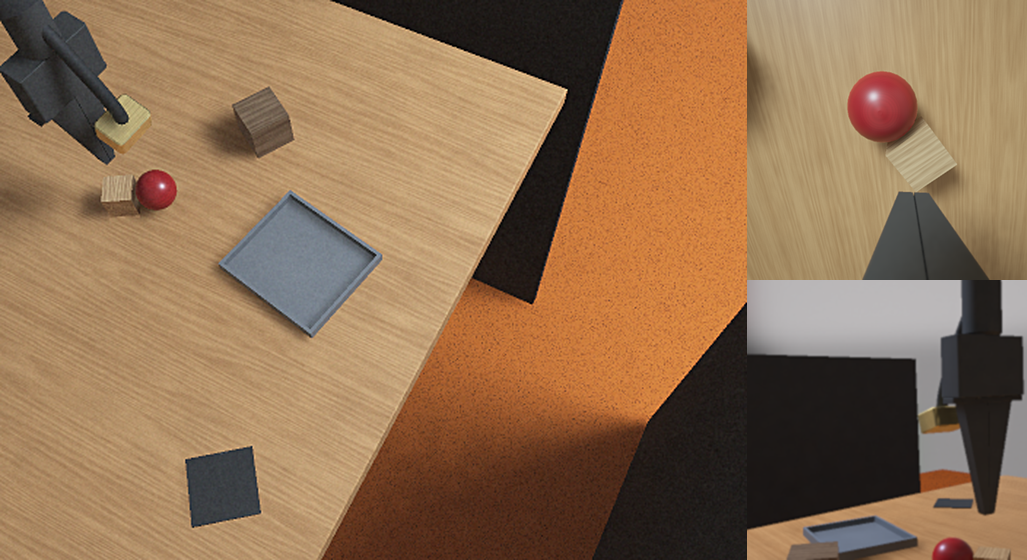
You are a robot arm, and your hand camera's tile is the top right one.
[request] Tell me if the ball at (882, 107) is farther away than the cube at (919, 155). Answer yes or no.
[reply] no
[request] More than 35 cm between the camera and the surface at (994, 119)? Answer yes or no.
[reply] no
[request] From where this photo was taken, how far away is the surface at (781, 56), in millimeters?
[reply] approx. 156 mm
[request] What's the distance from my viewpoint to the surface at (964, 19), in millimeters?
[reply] approx. 143 mm
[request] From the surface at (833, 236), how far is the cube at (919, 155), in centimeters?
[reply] approx. 12.6 cm
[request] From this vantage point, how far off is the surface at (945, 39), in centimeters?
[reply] approx. 14.7 cm
